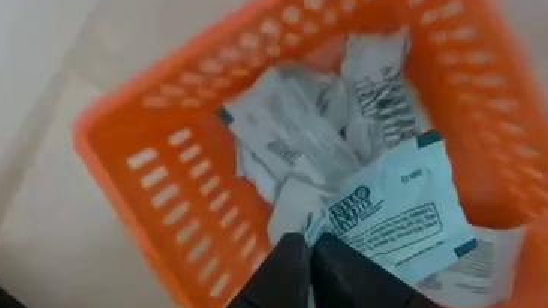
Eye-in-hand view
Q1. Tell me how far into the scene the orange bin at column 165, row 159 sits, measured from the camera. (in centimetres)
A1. About 16.5 cm

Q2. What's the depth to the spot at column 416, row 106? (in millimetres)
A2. About 164 mm

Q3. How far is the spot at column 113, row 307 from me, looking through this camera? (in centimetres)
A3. About 22.5 cm

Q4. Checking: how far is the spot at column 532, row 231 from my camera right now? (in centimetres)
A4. About 17.0 cm

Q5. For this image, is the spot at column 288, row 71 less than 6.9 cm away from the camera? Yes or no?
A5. No

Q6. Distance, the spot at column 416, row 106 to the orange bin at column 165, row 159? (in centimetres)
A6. About 8.7 cm

